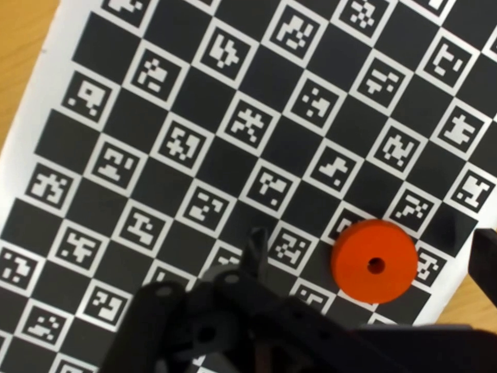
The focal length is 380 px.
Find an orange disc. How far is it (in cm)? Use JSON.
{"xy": [374, 254], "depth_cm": 16.0}
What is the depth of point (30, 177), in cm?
15.3
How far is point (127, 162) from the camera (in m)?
0.155
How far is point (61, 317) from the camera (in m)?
0.167
